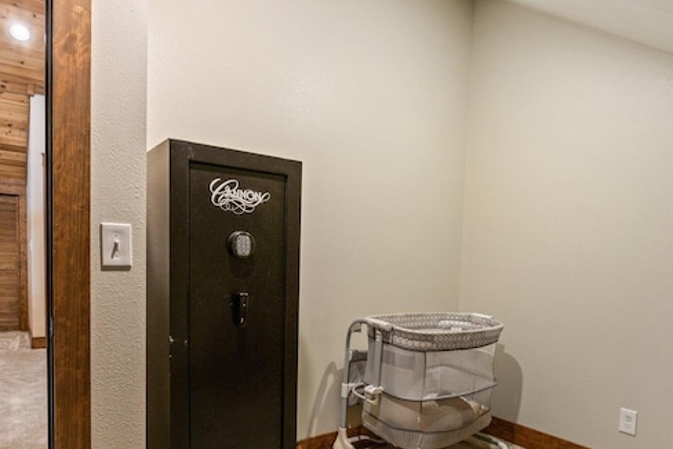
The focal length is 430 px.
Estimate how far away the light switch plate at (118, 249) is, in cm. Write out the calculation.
Endpoints: (115, 222), (115, 270)
Real size ~ 12.9 cm
Apparent size = 270 - 222 = 48 px
Depth = focal length * real size / apparent size = 430 * 12.9 / 48 = 115.6 cm
